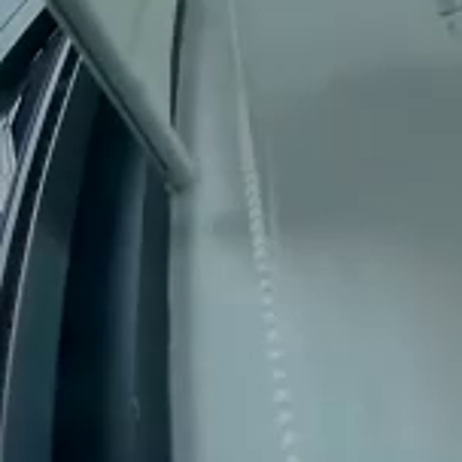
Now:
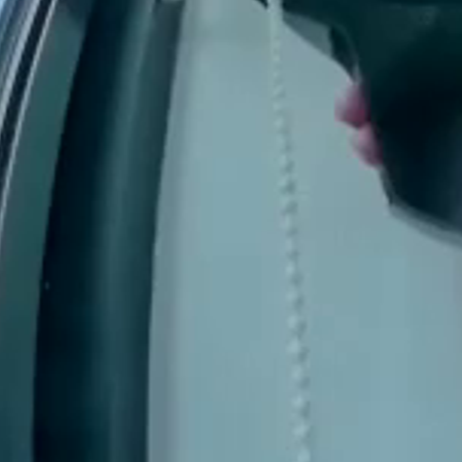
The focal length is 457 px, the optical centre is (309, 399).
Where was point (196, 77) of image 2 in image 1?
[202, 460]
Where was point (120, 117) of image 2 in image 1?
out of view
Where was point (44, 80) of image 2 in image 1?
out of view
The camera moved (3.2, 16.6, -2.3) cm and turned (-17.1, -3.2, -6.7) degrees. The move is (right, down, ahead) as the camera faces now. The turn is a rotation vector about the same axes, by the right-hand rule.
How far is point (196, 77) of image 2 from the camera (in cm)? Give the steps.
In image 1: (202, 460)
Lens distortion: too large to triangulate
Depth by eye ≈ 26.0 cm
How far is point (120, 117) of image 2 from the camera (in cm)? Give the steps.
In image 1: out of view, so can't triangulate
Depth by eye ≈ 23.1 cm
